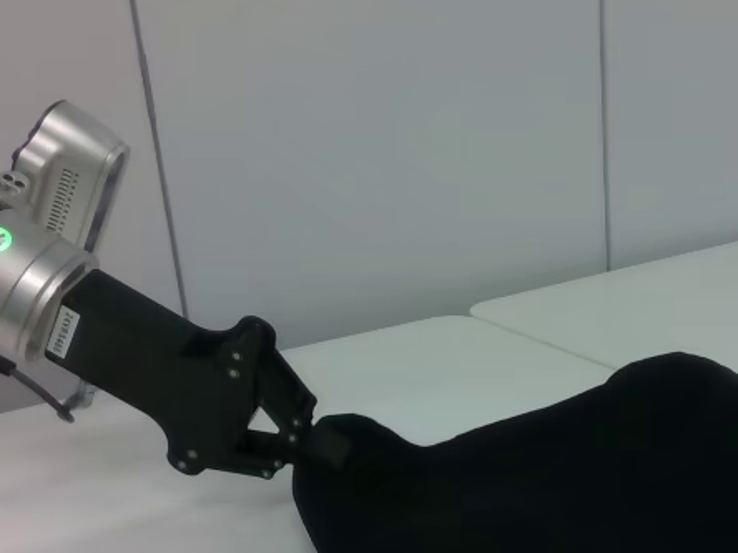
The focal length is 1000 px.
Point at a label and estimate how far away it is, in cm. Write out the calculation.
Pixel: (67, 321)
Endpoints: (55, 354), (72, 310)
Apparent size = √((72 - 55)² + (354 - 310)²) = 47 px
Real size ≈ 2.1 cm
Distance = focal length × real size / apparent size = 1000 × 2.1 / 47 = 44.7 cm
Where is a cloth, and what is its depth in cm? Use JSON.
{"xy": [665, 542], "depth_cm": 44.0}
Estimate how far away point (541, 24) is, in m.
0.88
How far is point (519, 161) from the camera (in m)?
0.90
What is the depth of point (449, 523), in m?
0.47
